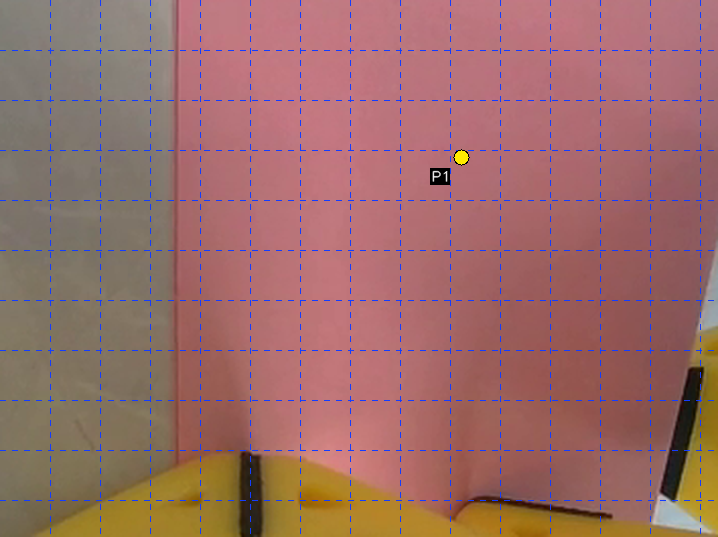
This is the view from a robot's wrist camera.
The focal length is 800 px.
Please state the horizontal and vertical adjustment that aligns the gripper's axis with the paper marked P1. Right: 2.6 cm, up: 3.3 cm.
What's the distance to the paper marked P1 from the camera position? 10.0 cm.
